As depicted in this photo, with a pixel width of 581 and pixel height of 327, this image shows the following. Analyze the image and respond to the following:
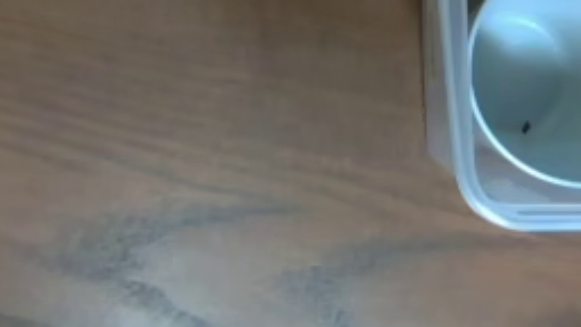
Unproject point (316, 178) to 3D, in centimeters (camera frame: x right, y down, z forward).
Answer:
(1.1, 0.6, 31.7)

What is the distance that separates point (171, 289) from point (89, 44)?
0.11m

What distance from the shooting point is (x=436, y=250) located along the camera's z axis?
321 mm

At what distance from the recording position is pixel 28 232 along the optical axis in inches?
12.39

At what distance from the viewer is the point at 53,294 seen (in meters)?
0.32

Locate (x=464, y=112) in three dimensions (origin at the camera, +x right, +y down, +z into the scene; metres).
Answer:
(0.051, -0.015, 0.220)

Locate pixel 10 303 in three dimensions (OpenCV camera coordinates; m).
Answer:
(-0.122, 0.061, 0.317)

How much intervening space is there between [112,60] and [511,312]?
202 millimetres

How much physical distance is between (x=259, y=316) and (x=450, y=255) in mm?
86

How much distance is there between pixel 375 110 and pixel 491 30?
0.06 metres

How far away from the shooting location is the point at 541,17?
0.29 meters

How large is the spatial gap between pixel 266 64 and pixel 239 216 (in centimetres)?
6.6

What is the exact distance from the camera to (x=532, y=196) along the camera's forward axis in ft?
0.78

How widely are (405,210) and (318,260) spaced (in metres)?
0.04

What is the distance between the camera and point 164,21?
1.017 ft

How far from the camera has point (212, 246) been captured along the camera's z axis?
1.043 ft

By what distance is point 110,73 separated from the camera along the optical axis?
311mm

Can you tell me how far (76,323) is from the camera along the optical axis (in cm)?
31.8
